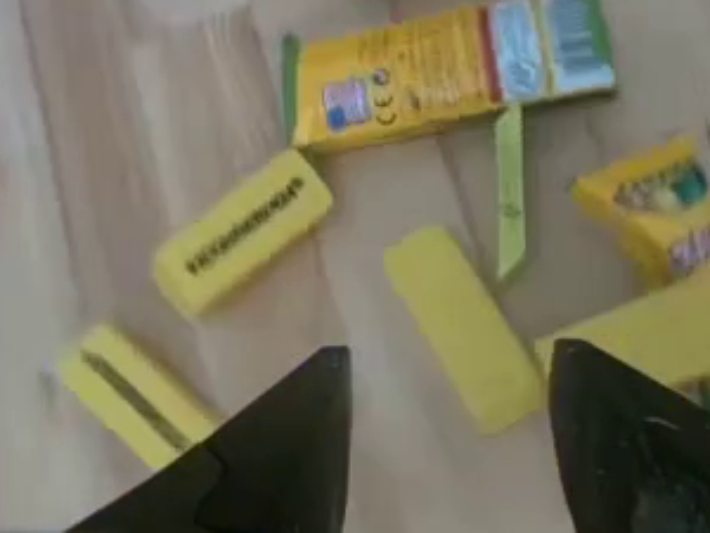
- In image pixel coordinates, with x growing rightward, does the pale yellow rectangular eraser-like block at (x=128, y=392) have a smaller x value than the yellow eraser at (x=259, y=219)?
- yes
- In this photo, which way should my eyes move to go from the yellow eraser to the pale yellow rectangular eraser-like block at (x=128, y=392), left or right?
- left
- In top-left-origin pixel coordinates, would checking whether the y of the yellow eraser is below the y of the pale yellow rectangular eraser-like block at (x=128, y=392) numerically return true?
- yes
